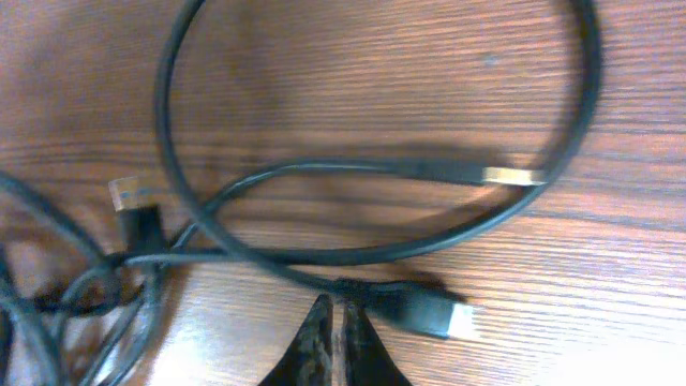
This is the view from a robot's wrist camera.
Work out how far the spot at (x=533, y=236) is from the camera's viewpoint. Roughly is fine.
It's 11 centimetres away.
Given 5.7 centimetres, is the spot at (x=420, y=125) nearer the camera than that?
No
What distance separates the spot at (x=511, y=344) from the spot at (x=271, y=136)? Roughly is fine.
Straight line: 12 centimetres.
What depth would a depth sensor at the camera report for the spot at (x=217, y=335)? Roughly is fine.
The camera is 14 centimetres from the spot at (x=217, y=335).
is the spot at (x=511, y=344) nearer to camera compared to the spot at (x=271, y=136)
Yes
What's the distance between the spot at (x=533, y=236) and the spot at (x=420, y=125)? Roughly is fine.
About 5 centimetres.
